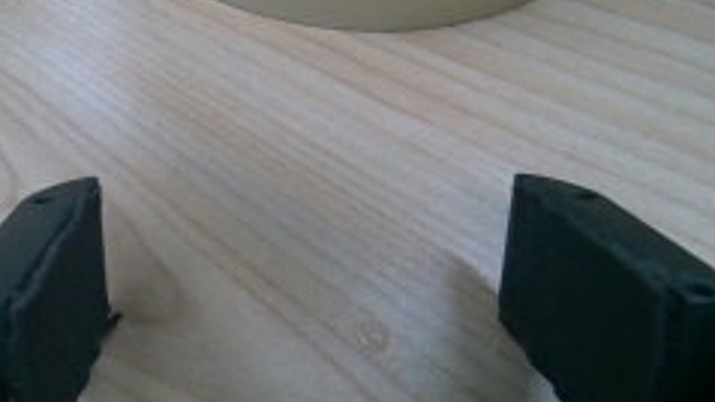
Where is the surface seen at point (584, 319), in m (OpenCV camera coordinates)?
(0.025, 0.013, 0.080)

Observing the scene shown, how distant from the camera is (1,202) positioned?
0.350ft

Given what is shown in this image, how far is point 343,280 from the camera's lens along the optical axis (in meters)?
0.110

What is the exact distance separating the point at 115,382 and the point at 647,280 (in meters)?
0.073

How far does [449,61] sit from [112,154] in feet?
0.227

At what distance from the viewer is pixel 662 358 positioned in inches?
2.73

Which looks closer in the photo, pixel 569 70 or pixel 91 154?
pixel 91 154

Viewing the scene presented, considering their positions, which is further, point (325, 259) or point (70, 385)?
point (325, 259)

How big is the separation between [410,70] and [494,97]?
1.7 cm

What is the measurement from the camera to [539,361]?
0.097m

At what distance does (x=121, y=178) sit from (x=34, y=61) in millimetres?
34

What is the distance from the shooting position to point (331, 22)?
0.438 feet

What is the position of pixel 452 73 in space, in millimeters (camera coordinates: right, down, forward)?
(18, -26, 134)

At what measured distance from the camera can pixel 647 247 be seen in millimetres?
76

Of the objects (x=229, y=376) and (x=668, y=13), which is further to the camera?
(x=668, y=13)

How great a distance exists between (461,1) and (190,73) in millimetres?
56

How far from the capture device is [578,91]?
0.136 meters

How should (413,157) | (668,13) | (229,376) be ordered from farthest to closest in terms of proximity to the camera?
1. (668,13)
2. (413,157)
3. (229,376)

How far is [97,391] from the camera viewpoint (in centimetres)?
9.5

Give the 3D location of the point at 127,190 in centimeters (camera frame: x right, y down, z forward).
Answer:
(-4.1, -0.2, 11.1)

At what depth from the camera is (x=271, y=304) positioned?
10.6cm

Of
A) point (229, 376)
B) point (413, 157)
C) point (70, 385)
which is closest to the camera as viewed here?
point (70, 385)
